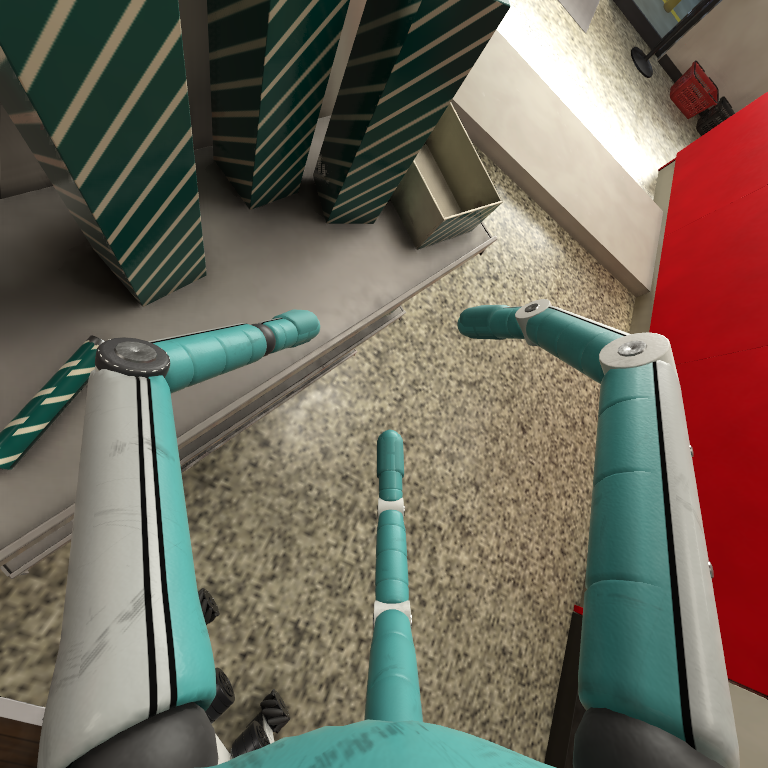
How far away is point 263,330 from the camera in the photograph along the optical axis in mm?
127

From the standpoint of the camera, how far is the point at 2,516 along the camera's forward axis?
288 millimetres

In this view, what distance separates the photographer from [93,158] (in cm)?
19.3

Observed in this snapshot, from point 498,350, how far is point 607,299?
1.16m

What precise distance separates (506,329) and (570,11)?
466.2 centimetres

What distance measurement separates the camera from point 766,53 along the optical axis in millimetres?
3331

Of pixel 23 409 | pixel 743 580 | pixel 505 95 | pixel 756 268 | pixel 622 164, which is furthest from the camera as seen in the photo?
pixel 622 164

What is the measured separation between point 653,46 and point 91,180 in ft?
18.70

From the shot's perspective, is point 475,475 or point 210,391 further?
point 475,475

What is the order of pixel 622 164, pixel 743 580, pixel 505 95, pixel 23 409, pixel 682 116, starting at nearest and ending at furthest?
1. pixel 23 409
2. pixel 743 580
3. pixel 505 95
4. pixel 622 164
5. pixel 682 116

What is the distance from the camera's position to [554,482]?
1850 mm

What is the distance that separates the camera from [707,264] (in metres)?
2.15

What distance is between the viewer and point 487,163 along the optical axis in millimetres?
2141

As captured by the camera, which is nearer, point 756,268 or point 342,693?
point 342,693

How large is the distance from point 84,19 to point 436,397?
155.9 centimetres

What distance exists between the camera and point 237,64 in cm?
29.4

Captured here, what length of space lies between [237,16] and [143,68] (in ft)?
0.51

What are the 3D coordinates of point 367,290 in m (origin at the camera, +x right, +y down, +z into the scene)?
(-0.023, -0.132, 0.481)

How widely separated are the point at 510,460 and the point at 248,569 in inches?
50.54

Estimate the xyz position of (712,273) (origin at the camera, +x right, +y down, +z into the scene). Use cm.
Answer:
(201.3, -67.7, 208.5)

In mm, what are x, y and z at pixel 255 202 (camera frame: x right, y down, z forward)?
(-160, -226, 424)

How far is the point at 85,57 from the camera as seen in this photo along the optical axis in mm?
152

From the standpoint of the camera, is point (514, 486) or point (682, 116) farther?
point (682, 116)
